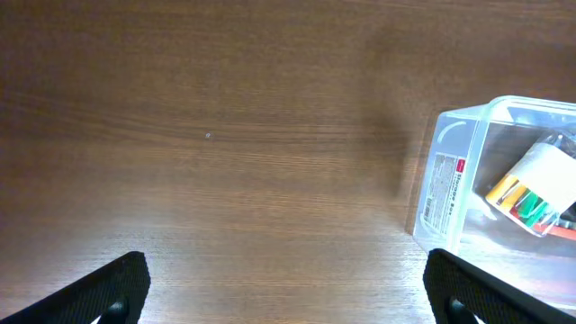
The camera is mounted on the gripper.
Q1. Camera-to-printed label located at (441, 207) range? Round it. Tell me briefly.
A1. Roughly 29 cm.

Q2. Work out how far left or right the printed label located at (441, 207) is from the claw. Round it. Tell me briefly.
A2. Estimate: 15 cm to the right.

